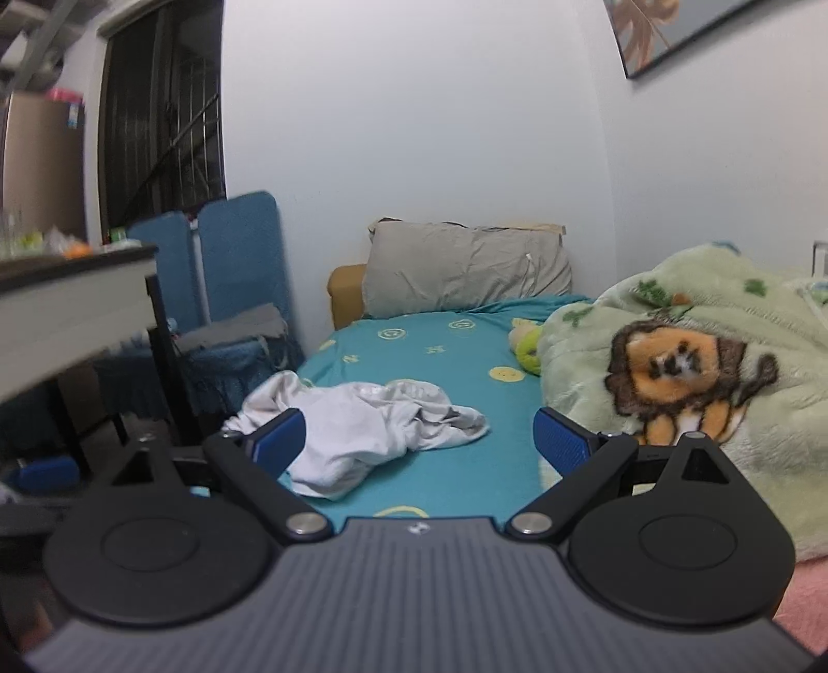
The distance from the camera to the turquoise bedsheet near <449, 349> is 88.7 centimetres.
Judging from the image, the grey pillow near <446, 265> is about 66.8 centimetres long.
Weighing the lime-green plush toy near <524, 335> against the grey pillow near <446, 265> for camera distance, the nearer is the lime-green plush toy.
